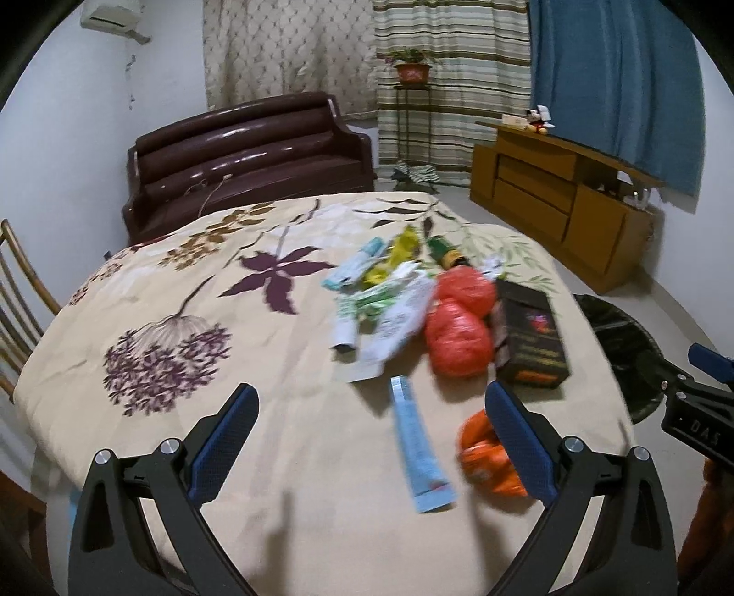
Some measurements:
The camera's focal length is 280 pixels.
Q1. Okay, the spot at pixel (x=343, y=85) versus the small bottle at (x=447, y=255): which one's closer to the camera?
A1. small bottle at (x=447, y=255)

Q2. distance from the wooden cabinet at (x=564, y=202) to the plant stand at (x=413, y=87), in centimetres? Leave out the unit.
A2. 147

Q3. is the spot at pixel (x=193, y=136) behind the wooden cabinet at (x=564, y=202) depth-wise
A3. yes

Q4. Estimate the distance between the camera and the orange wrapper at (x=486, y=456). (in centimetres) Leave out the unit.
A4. 12

